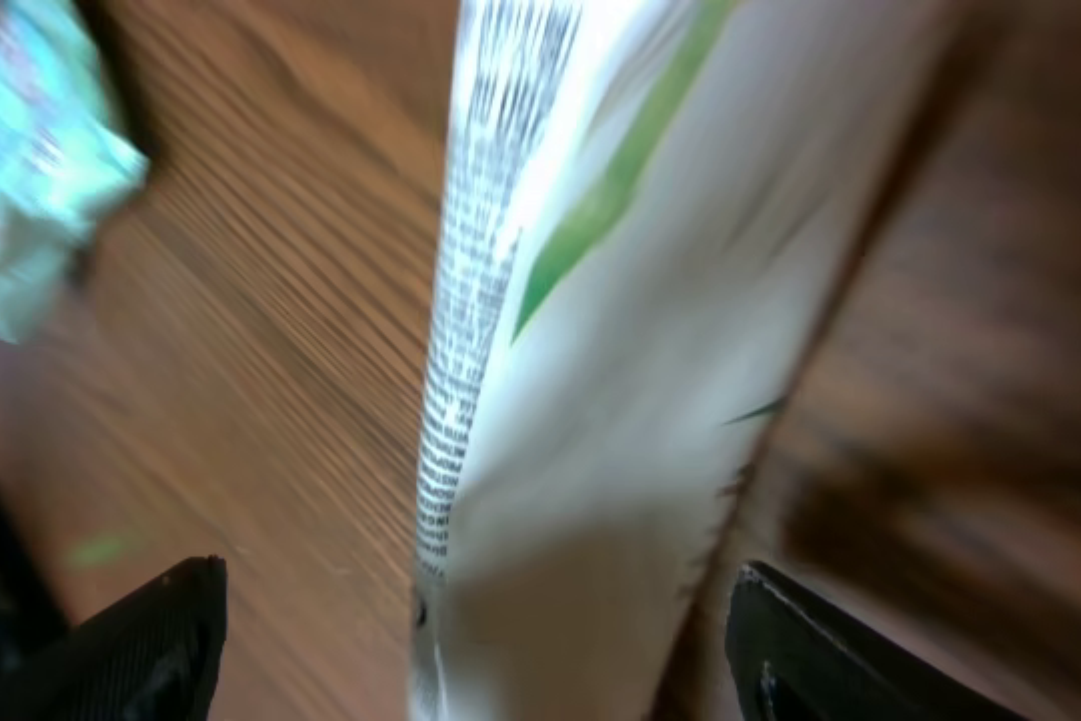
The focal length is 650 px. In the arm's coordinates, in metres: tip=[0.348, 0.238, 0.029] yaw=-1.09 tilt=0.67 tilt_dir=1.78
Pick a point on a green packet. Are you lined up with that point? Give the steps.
Green packet: pixel (47, 167)
Where the gripper would land if lowered straight down: (486, 585)
Error right in the image ≈ -0.176 m
Error up in the image ≈ 0.063 m
Image right, in the arm's axes = (cos(yaw), sin(yaw)) = (cos(-1.09), sin(-1.09)) = (0.462, -0.887)
Image up, in the arm's axes = (-sin(yaw), cos(yaw)) = (0.887, 0.462)
Move = error right · image right + error up · image up = -0.176 · (0.462, -0.887) + 0.063 · (0.887, 0.462) = (-0.025, 0.185) m
New position = tip + move = (0.348, 0.238) + (-0.025, 0.185) = (0.323, 0.423) m
Distance to move = √((-0.025)² + 0.185²) = 0.187 m
Lined up (within 0.02 m)? 0.187 ≥ 0.02, so no
